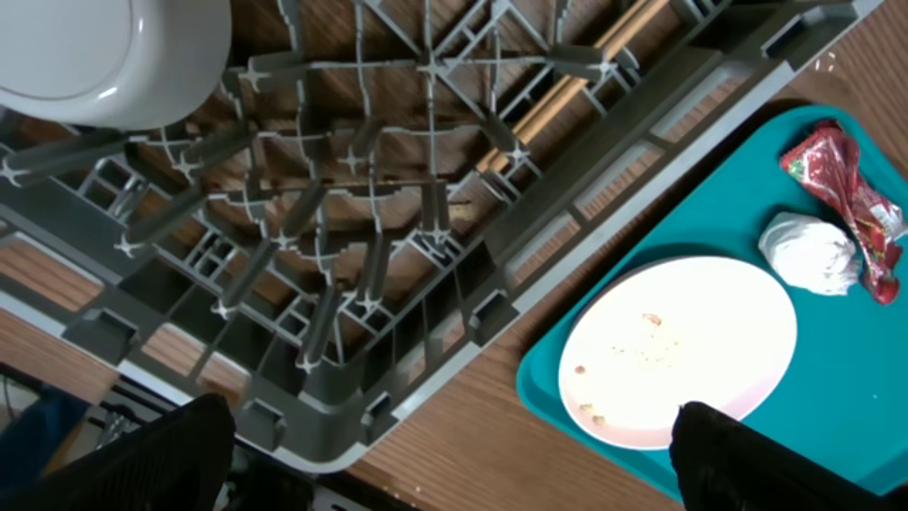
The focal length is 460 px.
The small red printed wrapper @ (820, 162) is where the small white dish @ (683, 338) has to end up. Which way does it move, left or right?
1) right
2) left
1) right
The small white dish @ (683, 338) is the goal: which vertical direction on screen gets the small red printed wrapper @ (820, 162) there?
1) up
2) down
2) down
